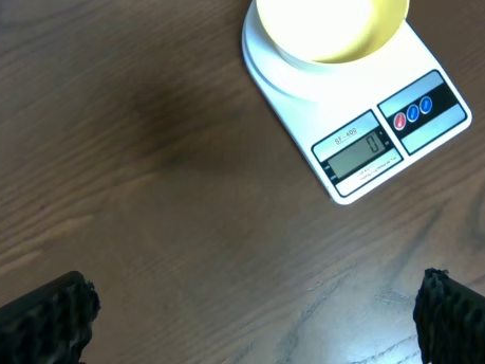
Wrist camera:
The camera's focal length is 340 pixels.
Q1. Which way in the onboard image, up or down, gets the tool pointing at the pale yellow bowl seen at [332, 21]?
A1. Up.

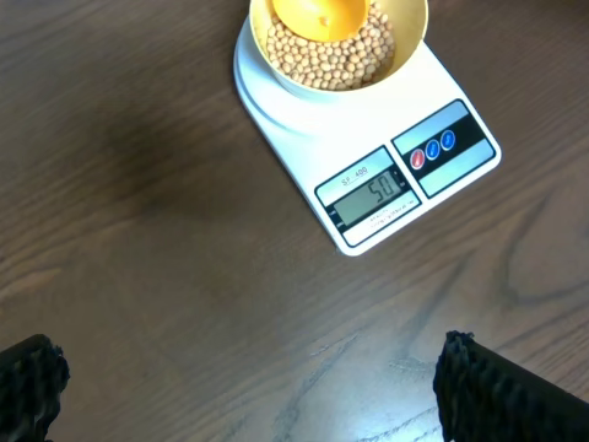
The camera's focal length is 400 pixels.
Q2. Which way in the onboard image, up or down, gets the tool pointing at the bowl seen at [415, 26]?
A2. Up.

